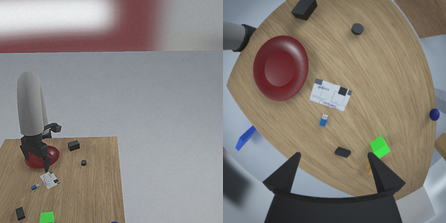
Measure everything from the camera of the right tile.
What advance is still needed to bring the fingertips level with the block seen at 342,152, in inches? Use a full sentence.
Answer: The remaining forward travel before the fingers are even with the block seen at 342,152 is 4.7 inches.
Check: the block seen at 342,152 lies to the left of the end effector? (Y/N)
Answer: N.
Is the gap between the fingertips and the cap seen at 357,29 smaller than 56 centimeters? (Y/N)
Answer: Y.
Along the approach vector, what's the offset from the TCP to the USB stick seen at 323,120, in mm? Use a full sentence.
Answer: Counting only the direction the gripper points, the USB stick seen at 323,120 is ahead of the jaw tips by 117 millimeters.
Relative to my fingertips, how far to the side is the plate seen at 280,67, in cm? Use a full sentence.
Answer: Measured left/right from the fingertips, the plate seen at 280,67 sits 12.5 centimeters to the left.
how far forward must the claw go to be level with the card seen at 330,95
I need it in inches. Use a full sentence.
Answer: The forward offset of the card seen at 330,95 from the gripper's fingertips along the approach axis is 4.8 inches.
